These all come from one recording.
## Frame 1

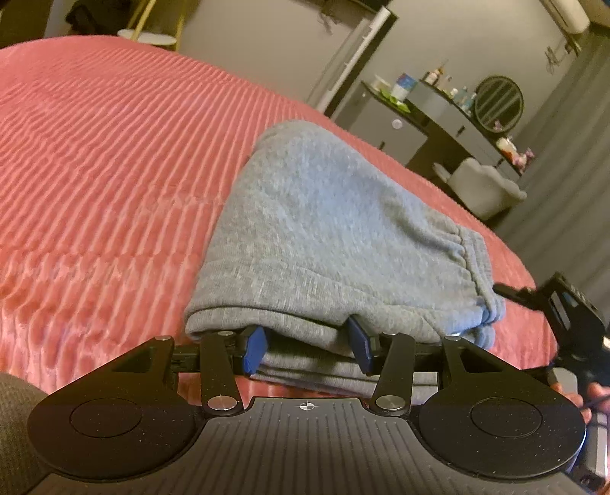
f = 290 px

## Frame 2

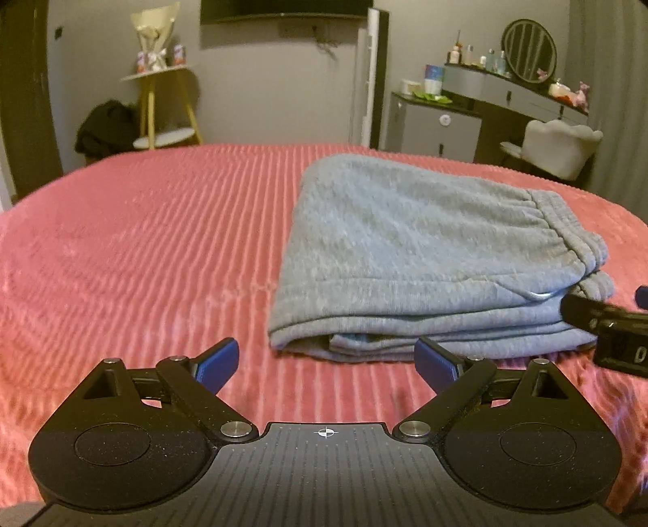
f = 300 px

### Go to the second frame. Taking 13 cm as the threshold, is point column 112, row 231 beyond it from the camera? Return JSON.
{"result": true}

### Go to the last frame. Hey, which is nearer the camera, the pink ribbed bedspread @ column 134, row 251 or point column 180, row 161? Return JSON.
{"result": "pink ribbed bedspread @ column 134, row 251"}

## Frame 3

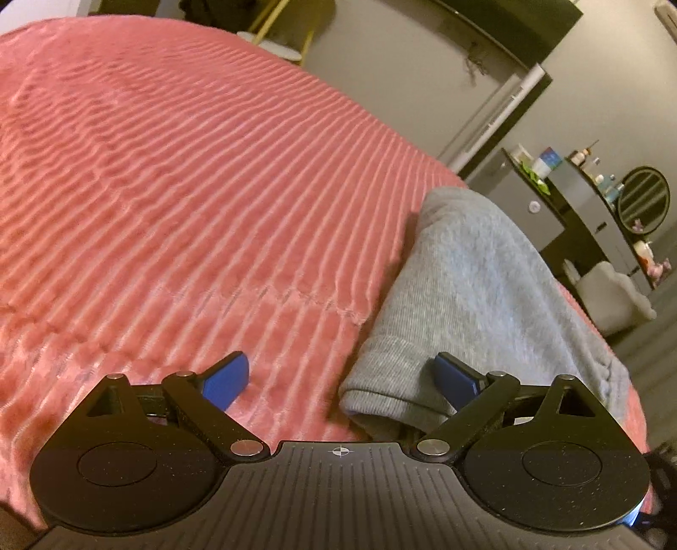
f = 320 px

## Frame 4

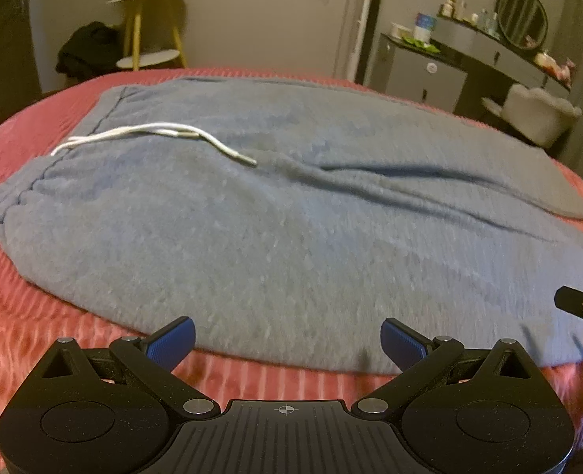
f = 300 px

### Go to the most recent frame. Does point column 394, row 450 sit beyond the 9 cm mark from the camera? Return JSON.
{"result": false}

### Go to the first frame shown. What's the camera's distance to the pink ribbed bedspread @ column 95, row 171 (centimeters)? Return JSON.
{"result_cm": 19.2}

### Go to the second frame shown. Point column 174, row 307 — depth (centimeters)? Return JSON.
{"result_cm": 23.4}

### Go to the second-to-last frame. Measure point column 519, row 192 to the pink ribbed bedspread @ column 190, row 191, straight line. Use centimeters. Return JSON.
{"result_cm": 134.8}

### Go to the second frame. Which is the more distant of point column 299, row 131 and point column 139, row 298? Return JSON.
{"result": "point column 299, row 131"}

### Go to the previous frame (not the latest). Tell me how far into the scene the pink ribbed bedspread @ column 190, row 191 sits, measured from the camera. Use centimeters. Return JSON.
{"result_cm": 18.6}

